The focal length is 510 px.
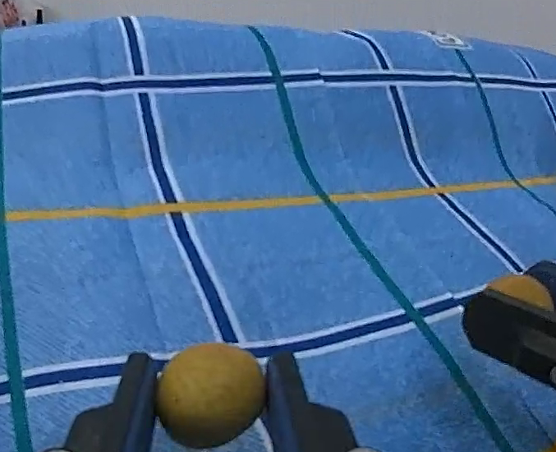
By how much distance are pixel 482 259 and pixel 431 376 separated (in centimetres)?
8.4

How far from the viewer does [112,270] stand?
193 mm

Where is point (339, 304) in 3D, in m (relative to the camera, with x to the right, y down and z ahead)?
(0.026, 0.032, 0.203)

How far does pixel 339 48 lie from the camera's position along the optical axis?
303 millimetres

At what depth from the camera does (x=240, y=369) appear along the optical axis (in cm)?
11.1

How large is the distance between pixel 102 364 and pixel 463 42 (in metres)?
0.34

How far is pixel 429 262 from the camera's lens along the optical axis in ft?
0.76

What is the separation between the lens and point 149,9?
130.4 cm

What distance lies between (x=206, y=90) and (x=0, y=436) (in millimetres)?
199

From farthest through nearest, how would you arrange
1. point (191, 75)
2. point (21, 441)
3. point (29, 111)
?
point (191, 75), point (29, 111), point (21, 441)

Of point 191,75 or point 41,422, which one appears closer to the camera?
point 41,422

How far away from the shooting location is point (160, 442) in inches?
5.59

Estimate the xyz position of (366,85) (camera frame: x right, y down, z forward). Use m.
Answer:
(0.056, -0.085, 0.296)

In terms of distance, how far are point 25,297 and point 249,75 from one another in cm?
17.2

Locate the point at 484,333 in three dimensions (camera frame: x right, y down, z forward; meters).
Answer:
(0.061, 0.030, 0.135)

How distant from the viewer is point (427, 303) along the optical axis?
0.21 m

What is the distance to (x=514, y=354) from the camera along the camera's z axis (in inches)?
4.80

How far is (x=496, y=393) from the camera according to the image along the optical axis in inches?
6.92

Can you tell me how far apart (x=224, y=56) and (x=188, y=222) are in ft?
0.36

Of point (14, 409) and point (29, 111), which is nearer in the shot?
point (14, 409)

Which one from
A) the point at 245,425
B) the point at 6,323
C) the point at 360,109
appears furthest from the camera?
the point at 360,109

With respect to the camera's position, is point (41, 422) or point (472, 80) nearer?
point (41, 422)

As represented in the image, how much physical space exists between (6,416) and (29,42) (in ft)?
0.67
